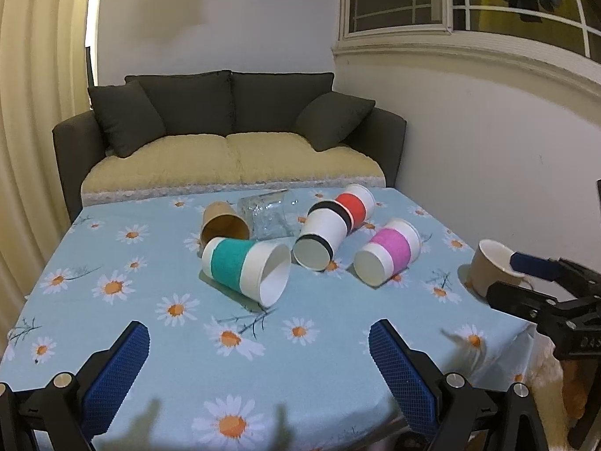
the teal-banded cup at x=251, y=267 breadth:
6 centimeters.
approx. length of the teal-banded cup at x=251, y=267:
11 centimeters.
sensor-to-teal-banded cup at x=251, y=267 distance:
29 centimeters.
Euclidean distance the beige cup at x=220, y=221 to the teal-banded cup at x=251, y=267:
11 centimeters.
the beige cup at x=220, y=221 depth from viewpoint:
37 centimeters.
